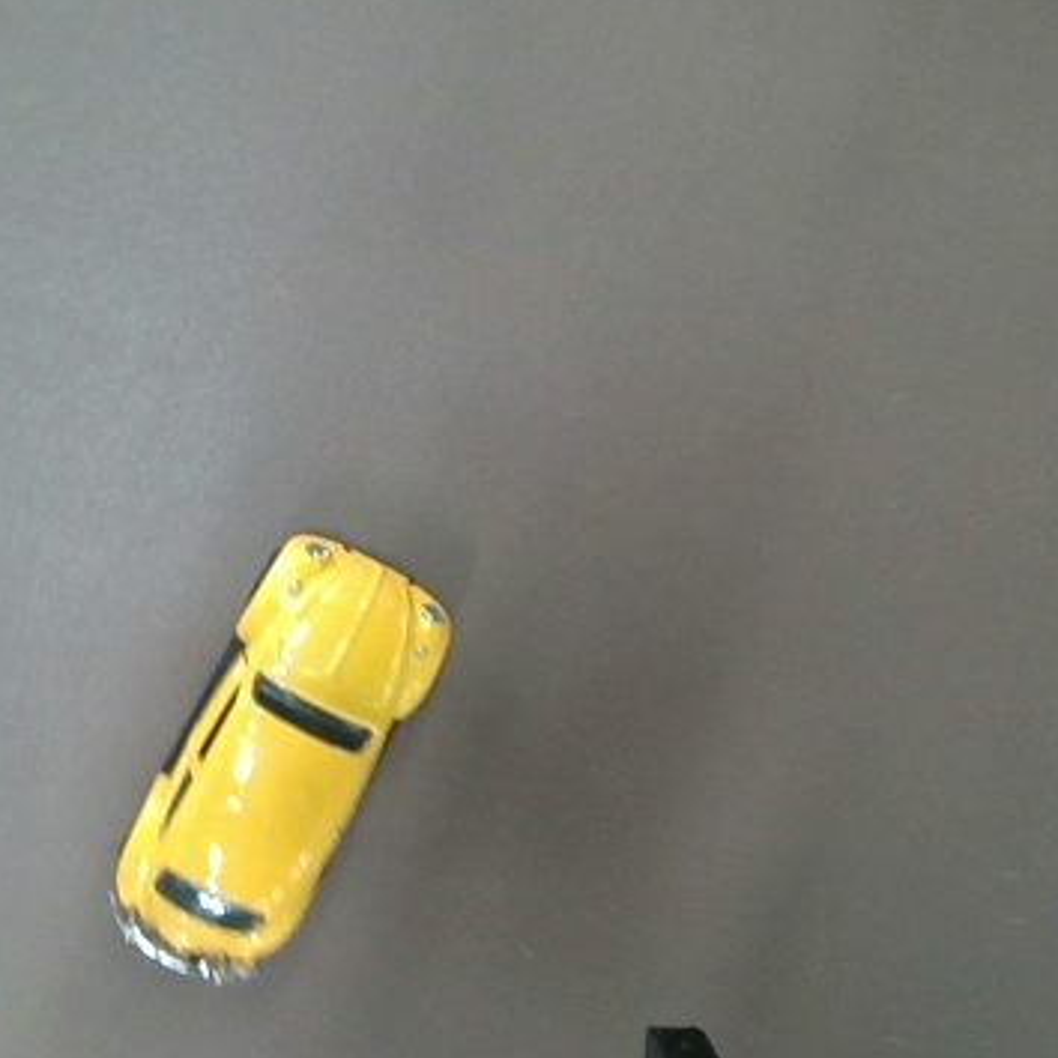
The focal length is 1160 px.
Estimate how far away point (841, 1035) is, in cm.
31.5
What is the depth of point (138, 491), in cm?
28.1
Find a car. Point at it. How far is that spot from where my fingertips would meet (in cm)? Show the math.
Where the fingertips would meet: at (307, 1054), depth ≈ 16.4 cm
Car: at (342, 641), depth ≈ 26.3 cm
Ahead = object depth - fingertip depth = 26.3 - 16.4 = 9.9 cm
Right of the fingertips ≈ 0.2 cm
Down from the fingertips ≈ -5.7 cm
Distance = √(ahead² + right² + down²) = √(9.9² + 0.2² + (-5.7)²) = 11.4 cm
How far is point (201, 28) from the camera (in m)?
0.272
